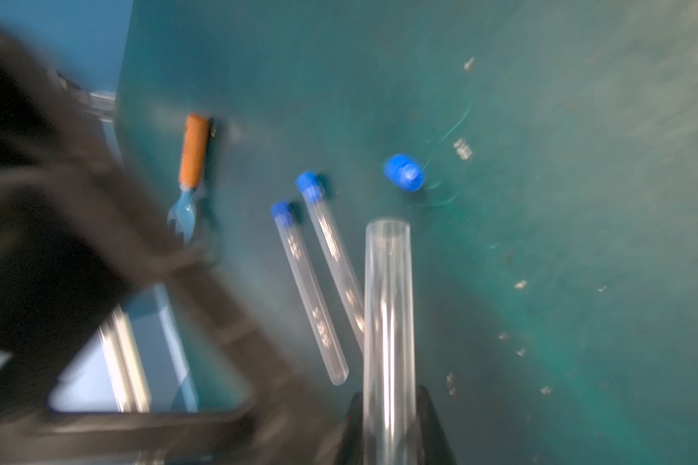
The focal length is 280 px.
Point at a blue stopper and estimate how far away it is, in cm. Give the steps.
Position in the image: (401, 169)
Edge pixels: (388, 159), (421, 186)
Size in the image = √((421 − 388)² + (186 − 159)²) = 43 px
Actual size ≈ 2.8 cm
Distance = focal length × actual size / size in the image = 280 × 2.8 / 43 = 18.2 cm
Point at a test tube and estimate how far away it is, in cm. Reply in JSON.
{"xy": [286, 225], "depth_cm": 25.6}
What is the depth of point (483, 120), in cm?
15.4
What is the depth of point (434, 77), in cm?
16.7
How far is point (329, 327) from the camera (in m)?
0.247
